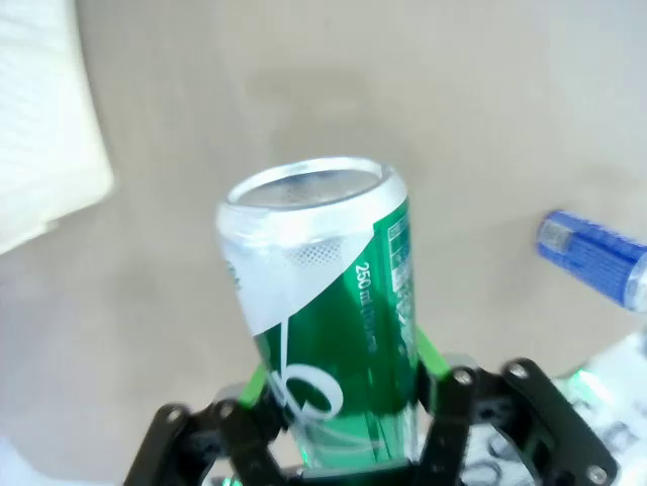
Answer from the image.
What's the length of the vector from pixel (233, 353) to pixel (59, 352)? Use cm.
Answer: ~20.1 centimeters.
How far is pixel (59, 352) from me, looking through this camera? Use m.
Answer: ~0.311 meters.
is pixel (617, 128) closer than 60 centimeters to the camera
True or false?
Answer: True.
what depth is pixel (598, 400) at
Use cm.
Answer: ~49.1 centimeters.
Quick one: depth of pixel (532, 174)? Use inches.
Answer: ~11.7 inches.
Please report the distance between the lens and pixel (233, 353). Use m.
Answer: ~0.327 meters.
